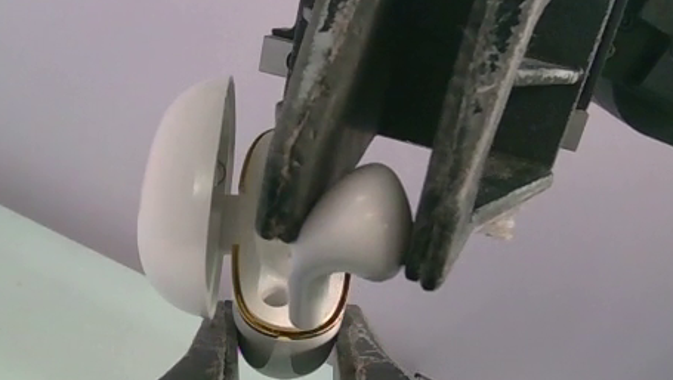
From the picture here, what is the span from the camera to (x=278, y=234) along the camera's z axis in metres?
0.079

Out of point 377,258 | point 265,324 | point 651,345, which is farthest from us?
point 651,345

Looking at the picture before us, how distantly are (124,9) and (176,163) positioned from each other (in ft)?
1.952

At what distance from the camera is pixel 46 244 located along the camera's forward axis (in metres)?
0.652

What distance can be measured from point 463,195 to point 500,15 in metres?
0.028

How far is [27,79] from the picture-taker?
684mm

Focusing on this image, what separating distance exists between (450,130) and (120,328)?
0.568 meters

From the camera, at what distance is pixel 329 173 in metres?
0.087

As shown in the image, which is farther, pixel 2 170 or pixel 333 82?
pixel 2 170

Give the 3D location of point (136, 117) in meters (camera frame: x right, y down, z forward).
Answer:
(-0.215, -0.077, 0.682)

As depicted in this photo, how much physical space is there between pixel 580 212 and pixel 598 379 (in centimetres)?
20.1

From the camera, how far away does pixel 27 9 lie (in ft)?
2.167

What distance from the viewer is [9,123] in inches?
27.67

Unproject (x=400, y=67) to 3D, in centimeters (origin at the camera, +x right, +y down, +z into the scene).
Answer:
(1.4, -2.7, 14.3)

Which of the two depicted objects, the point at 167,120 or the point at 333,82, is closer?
the point at 333,82

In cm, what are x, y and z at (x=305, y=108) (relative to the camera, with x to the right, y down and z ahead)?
(-0.4, -1.0, 8.0)

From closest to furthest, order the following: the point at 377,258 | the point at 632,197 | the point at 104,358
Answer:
1. the point at 377,258
2. the point at 104,358
3. the point at 632,197

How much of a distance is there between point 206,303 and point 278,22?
556 mm

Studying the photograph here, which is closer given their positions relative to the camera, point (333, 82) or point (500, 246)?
point (333, 82)

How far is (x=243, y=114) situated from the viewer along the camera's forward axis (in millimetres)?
664

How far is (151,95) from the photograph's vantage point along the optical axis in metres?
0.672

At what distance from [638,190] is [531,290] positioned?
0.146m

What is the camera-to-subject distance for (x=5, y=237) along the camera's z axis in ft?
2.074
